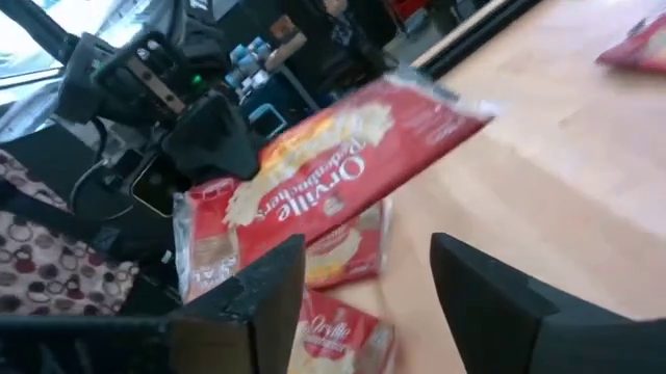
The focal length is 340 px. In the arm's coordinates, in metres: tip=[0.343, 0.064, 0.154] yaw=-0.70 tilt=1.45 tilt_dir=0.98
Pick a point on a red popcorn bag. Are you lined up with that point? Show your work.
Red popcorn bag: at (343, 338)
Where the gripper would land if it went straight down: below the image
Error right in the image ~ -0.127 m
Error up in the image ~ 0.107 m
Image right, in the arm's axes = (cos(yaw), sin(yaw)) = (cos(-0.70), sin(-0.70)) = (0.765, -0.644)
Image up, in the arm's axes = (-sin(yaw), cos(yaw)) = (0.644, 0.765)
Move = error right * image right + error up * image up = -0.127 * (0.765, -0.644) + 0.107 * (0.644, 0.765) = (-0.028, 0.164) m
Target = tip + move = (0.343, 0.064) + (-0.028, 0.164) = (0.315, 0.228) m
Distance to move = sqrt((-0.028)**2 + 0.164**2) = 0.166 m
Lined up (within 0.02 m)? 0.166 >= 0.02, so no
